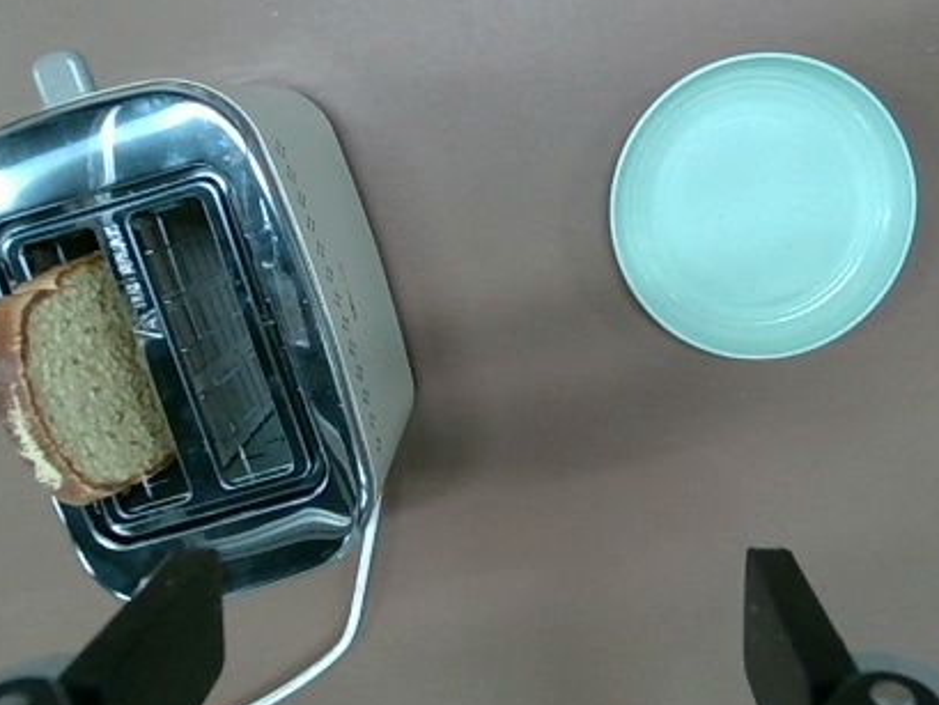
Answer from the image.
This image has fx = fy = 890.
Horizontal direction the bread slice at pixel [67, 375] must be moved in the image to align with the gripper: right.
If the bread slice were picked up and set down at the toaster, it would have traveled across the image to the right.
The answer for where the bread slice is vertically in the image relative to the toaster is down.
